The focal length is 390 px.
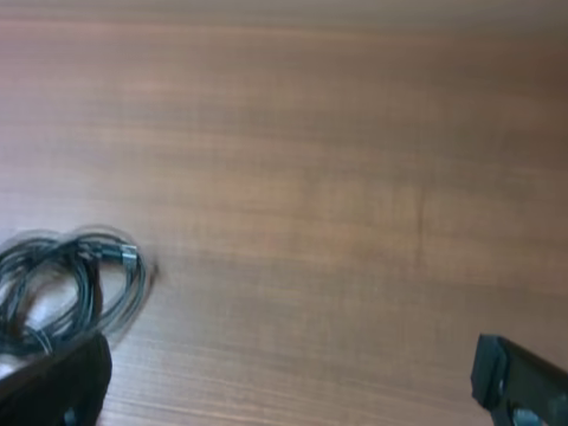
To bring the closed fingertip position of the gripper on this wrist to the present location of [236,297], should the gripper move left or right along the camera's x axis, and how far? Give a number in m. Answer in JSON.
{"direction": "left", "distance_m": 0.042}

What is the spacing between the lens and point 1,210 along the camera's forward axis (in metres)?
0.378

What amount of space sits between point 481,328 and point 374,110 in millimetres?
260

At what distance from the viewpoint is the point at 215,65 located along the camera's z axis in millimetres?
505

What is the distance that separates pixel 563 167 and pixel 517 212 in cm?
8.6

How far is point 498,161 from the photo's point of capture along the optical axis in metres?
0.382

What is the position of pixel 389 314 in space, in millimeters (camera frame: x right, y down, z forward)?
(82, 79, 295)

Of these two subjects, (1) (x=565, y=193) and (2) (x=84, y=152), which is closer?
(1) (x=565, y=193)

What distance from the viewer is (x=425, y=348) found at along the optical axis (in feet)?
0.912

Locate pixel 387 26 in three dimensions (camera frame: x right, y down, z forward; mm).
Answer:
(149, -268, 543)

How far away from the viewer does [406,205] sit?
35.5 cm

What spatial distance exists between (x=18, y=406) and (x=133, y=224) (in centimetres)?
30.9

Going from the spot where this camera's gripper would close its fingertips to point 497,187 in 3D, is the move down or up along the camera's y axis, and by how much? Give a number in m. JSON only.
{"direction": "up", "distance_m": 0.059}

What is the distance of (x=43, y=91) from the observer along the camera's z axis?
1.607 ft

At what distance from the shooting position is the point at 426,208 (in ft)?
1.155

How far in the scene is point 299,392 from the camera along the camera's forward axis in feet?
0.873

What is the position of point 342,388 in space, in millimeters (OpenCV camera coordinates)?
(41, 122, 265)

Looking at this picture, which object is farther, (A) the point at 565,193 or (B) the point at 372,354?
(A) the point at 565,193

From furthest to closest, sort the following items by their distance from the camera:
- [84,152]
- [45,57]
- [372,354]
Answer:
[45,57], [84,152], [372,354]

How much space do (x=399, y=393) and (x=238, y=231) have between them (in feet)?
0.603

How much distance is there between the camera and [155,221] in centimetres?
36.0

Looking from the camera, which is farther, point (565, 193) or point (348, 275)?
point (565, 193)

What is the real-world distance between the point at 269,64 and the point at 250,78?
0.037 m

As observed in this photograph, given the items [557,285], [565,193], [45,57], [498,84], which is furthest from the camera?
[45,57]

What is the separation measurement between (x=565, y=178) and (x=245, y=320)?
33.5cm

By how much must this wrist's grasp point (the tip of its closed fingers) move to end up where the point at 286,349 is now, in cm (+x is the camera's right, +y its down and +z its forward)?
(-0.1, 6.6, 18.9)

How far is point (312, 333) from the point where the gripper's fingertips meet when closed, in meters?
0.204
